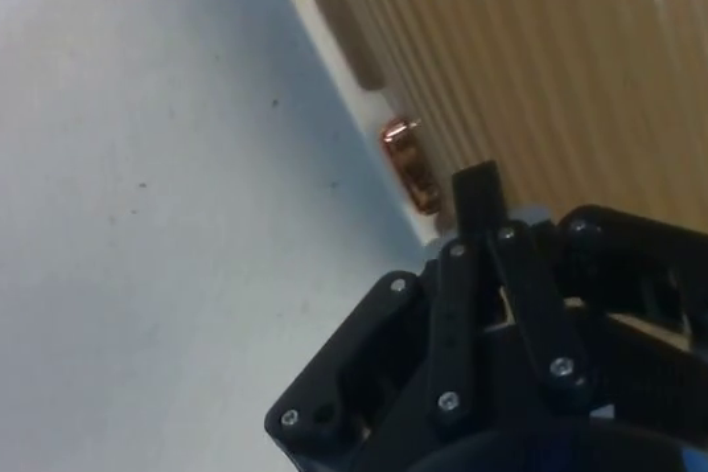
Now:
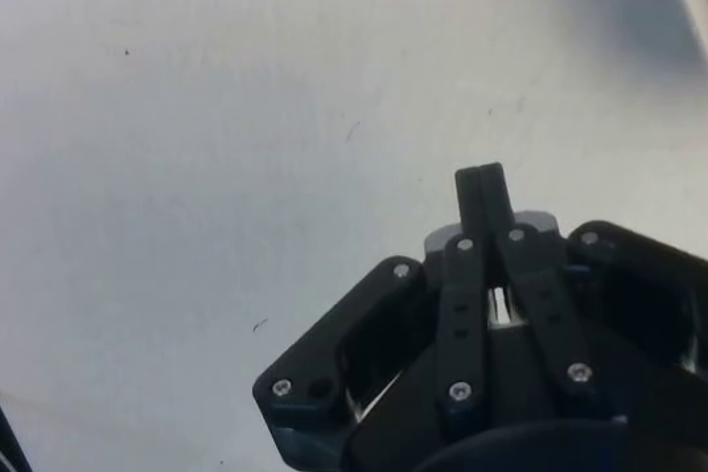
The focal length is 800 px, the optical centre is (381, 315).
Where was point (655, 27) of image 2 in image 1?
[410, 249]
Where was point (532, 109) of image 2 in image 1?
[313, 315]
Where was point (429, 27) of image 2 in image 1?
[216, 250]
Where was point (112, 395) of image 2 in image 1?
out of view
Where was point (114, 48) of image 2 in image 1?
out of view
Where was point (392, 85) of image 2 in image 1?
[183, 299]
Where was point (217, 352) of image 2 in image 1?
out of view
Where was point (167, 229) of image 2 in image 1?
out of view
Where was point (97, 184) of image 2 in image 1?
out of view
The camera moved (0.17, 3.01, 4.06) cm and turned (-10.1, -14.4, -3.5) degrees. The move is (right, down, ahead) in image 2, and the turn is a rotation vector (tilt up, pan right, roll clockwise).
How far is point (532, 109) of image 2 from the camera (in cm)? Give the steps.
Same point in image 1: (313, 315)
Lens distortion: small
With the camera's turn undone = (313, 315) rotated by (10.1, 14.4, 3.5) degrees = (521, 173)
Disparity in y = 173 − 109 = 64 px
Pixels from centre = 173 − 315 = -142 px
Depth = (focal length × move down − pixels from centre × move ahead) ÷ disparity = (800 × 3.01 − (-142) × 4.06) ÷ 64 = (2408 − (-576.52)) ÷ 64 = 2984.52 ÷ 64 = 46.6 cm
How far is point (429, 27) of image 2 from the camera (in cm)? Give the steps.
Same point in image 1: (216, 250)
Lens distortion: small
With the camera's turn undone = (216, 250) rotated by (10.1, 14.4, 3.5) degrees = (427, 102)
Disparity in y = 102 − 27 = 75 px
Pixels from centre = 102 − 315 = -213 px
Depth = (focal length × move down − pixels from centre × move ahead) ÷ disparity = (800 × 3.01 − (-213) × 4.06) ÷ 75 = (2408 − (-864.78)) ÷ 75 = 3272.78 ÷ 75 = 43.6 cm
